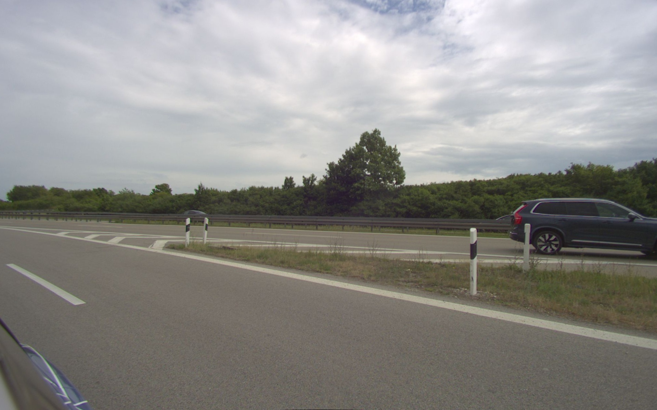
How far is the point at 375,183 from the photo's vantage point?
144 ft

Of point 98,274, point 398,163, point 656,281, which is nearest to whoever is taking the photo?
point 656,281

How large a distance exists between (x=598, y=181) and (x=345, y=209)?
27.0 metres

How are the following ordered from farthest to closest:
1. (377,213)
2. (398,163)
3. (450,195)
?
1. (398,163)
2. (377,213)
3. (450,195)

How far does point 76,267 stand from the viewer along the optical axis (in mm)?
8793

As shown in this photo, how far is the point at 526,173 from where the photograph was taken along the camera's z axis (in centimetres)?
4046

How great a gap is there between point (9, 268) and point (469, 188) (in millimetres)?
39168

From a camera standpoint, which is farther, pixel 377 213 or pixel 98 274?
pixel 377 213

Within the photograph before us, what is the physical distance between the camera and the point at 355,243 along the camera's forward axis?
559 inches

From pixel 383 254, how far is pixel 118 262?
7.62 metres

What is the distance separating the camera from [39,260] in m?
9.78

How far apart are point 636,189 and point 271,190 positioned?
42.3m

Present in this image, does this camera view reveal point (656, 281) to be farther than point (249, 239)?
No

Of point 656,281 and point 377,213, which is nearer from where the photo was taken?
point 656,281

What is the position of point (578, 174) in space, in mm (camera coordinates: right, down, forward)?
(26568, -3016, 35593)

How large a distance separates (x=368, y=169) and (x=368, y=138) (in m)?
4.70

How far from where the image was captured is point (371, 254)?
968 cm

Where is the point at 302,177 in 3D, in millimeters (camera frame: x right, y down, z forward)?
(-3076, -3692, 50095)

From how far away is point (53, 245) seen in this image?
13858 millimetres

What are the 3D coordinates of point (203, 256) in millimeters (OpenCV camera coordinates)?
(-3536, 1523, 10067)

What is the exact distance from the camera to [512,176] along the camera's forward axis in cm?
3947

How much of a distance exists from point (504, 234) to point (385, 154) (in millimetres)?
33382

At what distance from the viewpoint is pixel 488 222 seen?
11.4 meters
